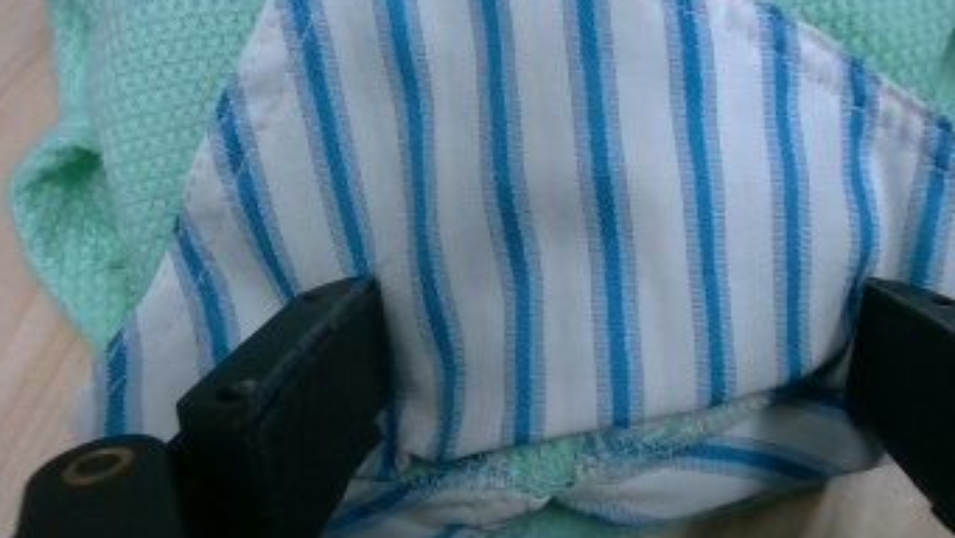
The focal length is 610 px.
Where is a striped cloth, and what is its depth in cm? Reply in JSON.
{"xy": [536, 130], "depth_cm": 8.3}
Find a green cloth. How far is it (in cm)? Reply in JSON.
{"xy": [931, 4], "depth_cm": 9.2}
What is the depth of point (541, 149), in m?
0.083
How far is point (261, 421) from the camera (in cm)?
6.1
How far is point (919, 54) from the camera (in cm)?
9.2
